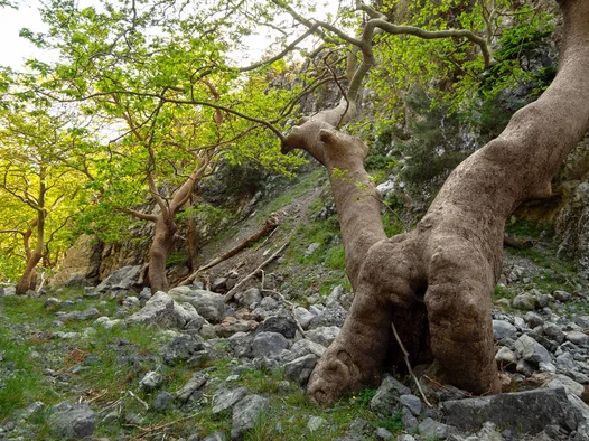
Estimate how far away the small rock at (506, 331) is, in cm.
499.2
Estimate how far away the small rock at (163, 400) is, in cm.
347.5
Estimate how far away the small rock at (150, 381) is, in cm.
379.1
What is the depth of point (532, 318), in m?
5.602
